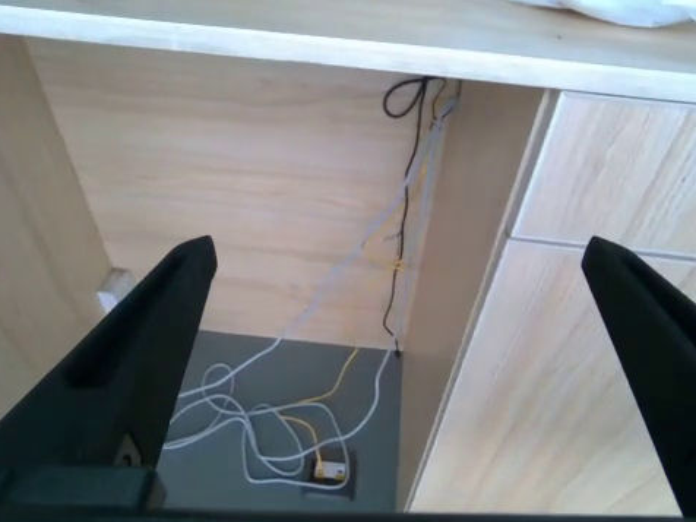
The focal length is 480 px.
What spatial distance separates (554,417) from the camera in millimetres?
598

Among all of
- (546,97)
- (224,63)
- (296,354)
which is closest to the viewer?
(546,97)

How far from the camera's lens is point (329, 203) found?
1.03m

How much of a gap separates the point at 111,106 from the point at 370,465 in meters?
0.94

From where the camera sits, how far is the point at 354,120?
901 mm

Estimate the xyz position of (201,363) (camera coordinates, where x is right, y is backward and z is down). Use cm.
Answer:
(-38.9, -127.8, 27.2)

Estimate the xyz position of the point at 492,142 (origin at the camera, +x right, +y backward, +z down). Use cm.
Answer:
(15.4, -50.7, -12.7)

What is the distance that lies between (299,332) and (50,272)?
59.6 centimetres

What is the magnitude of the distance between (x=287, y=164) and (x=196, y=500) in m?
0.76

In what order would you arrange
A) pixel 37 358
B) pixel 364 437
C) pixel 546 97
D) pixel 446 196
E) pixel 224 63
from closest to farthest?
pixel 546 97
pixel 446 196
pixel 224 63
pixel 37 358
pixel 364 437

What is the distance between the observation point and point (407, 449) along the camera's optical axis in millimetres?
957

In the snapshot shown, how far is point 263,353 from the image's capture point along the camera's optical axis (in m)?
1.29

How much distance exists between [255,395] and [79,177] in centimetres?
64.5

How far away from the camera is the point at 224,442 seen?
44.93 inches

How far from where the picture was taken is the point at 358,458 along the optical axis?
1118 millimetres

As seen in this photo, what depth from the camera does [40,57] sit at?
89.8 cm

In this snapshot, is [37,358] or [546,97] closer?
[546,97]

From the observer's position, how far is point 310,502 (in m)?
1.06

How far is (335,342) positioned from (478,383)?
2.542ft

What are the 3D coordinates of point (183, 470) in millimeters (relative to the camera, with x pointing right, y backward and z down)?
(-377, -1100, 479)

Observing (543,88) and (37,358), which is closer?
(543,88)

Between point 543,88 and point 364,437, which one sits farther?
point 364,437

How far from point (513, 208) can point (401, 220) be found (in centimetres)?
60.7
